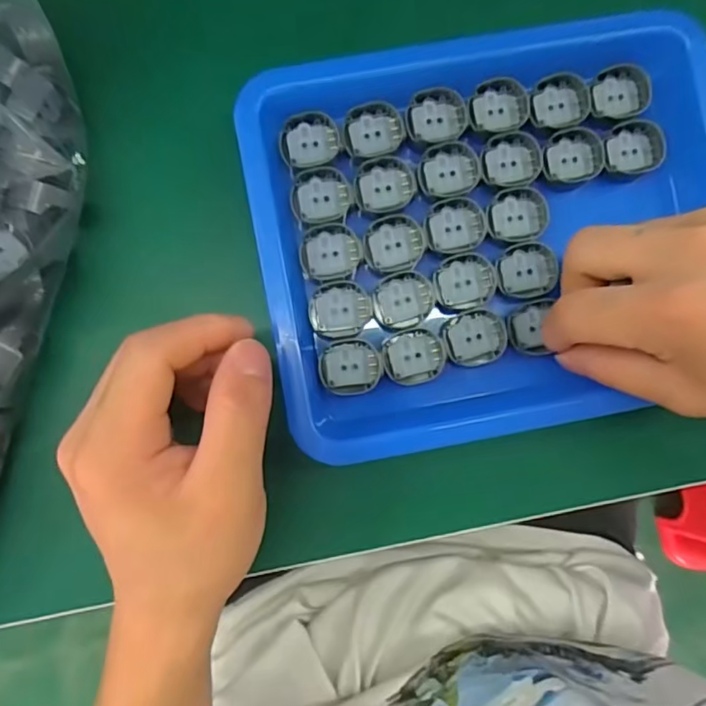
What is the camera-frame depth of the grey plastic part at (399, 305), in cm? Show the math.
Edge pixels: (372, 301), (435, 301)
Real size parallel to the image plane ≈ 2.9 cm
Apparent size = 435 − 372 = 63 px
Focal length ≈ 570 px
Distance = focal length × real size ÷ apparent size = 570 × 2.9 ÷ 63 = 26.2 cm
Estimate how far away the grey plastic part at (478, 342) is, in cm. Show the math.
Edge pixels: (443, 338), (507, 339)
Real size parallel to the image plane ≈ 3.0 cm
Apparent size = √((507 − 443)² + (339 − 338)²) = 64 px
Distance = focal length × real size ÷ apparent size = 570 × 3.0 ÷ 64 = 26.7 cm
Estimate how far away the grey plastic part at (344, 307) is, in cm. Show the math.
Edge pixels: (308, 312), (372, 312)
Real size parallel to the image plane ≈ 3.0 cm
Apparent size = 372 − 308 = 64 px
Distance = focal length × real size ÷ apparent size = 570 × 3.0 ÷ 64 = 26.7 cm
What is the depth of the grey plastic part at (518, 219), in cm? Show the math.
Edge pixels: (487, 215), (548, 215)
Real size parallel to the image plane ≈ 2.9 cm
Apparent size = 548 − 487 = 61 px
Distance = focal length × real size ÷ apparent size = 570 × 2.9 ÷ 61 = 27.1 cm
